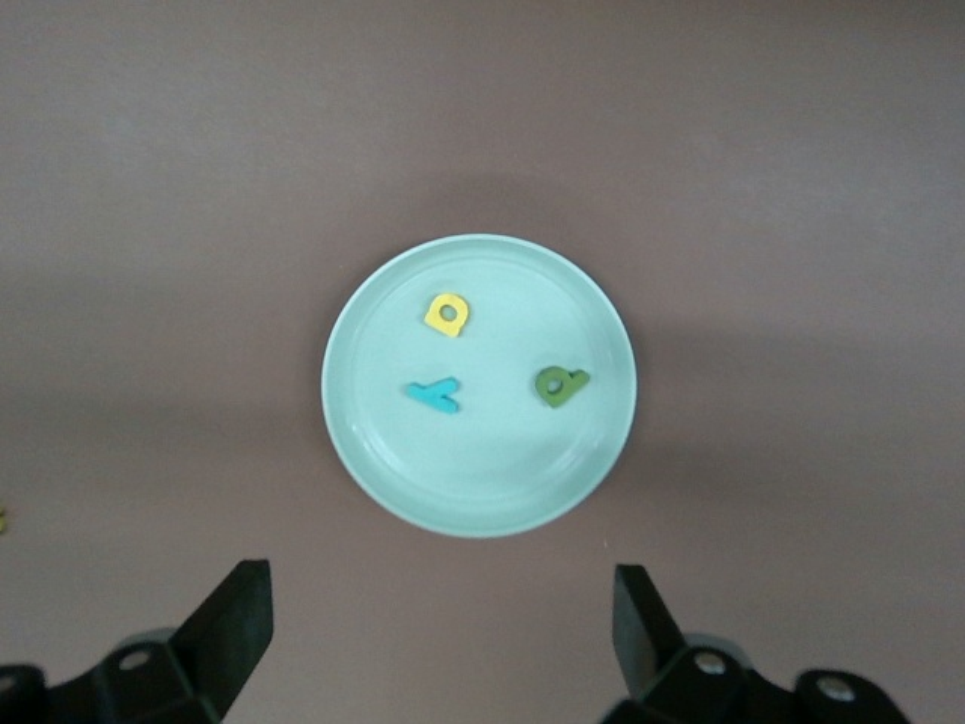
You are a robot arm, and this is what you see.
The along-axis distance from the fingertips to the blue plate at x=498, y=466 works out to 23.4 cm.
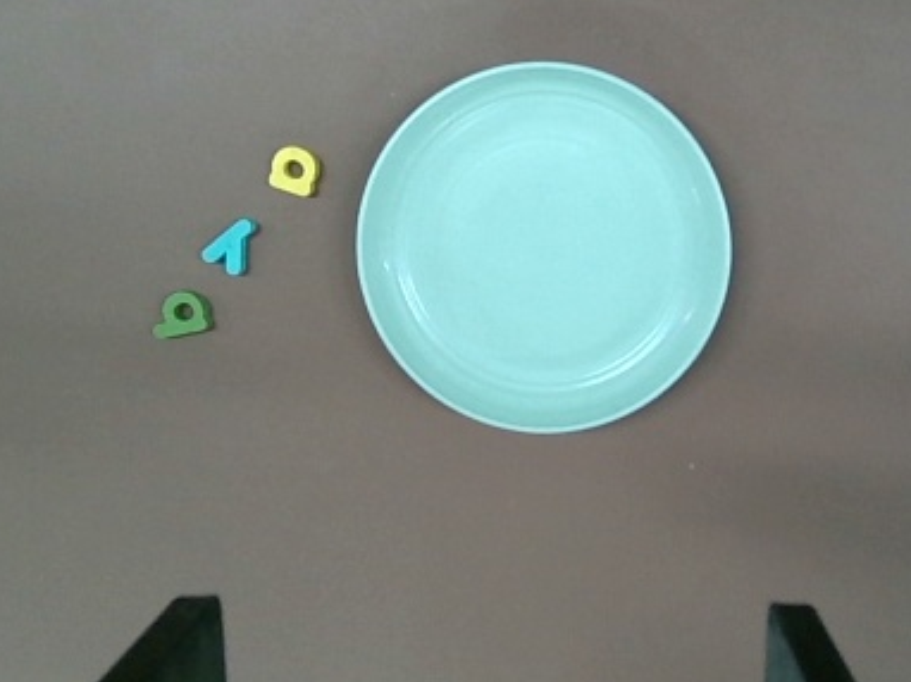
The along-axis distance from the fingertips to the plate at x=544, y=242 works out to 35.2 cm.
